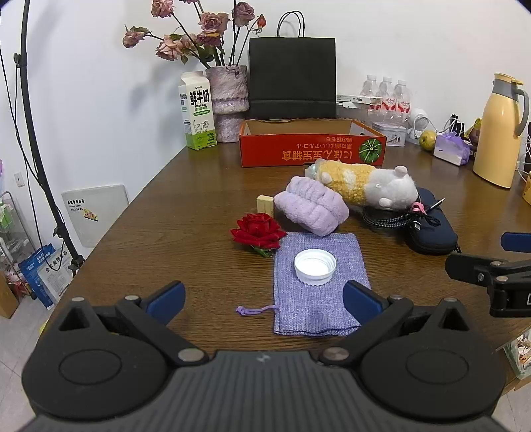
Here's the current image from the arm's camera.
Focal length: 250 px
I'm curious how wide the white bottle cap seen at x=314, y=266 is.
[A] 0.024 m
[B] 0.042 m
B
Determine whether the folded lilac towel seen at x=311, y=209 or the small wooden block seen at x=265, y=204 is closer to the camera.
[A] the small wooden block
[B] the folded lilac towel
B
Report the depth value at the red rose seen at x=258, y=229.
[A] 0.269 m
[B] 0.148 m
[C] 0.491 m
A
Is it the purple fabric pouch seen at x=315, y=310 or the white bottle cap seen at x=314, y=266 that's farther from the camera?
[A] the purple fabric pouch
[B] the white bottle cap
B
